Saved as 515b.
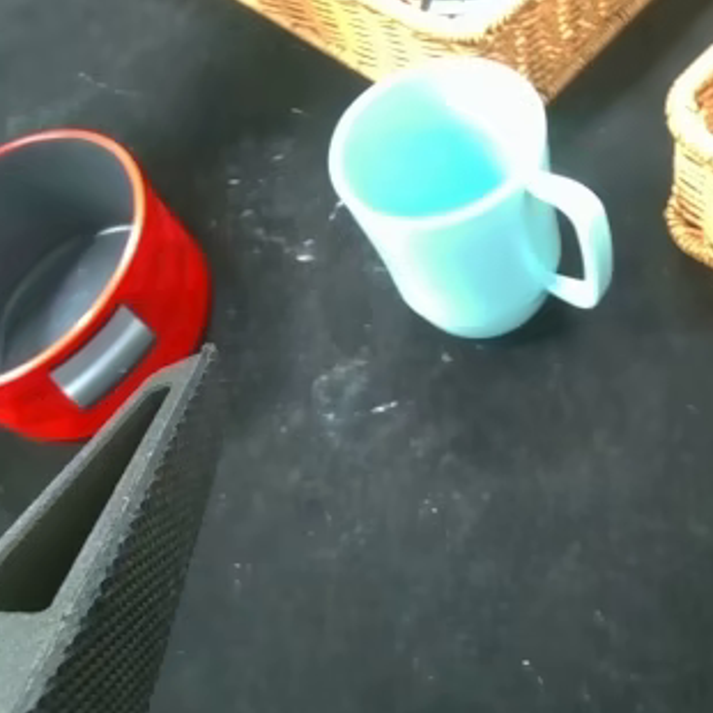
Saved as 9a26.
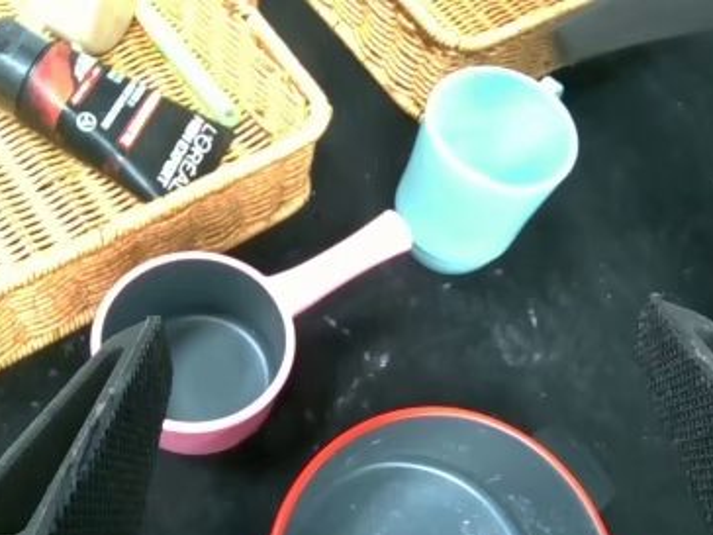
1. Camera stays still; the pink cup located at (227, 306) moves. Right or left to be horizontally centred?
Right.
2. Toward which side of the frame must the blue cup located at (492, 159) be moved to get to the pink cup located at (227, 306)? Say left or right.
Left.
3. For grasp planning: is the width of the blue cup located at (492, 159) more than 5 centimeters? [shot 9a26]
Yes.
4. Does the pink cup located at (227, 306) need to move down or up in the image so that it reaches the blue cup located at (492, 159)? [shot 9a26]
Up.
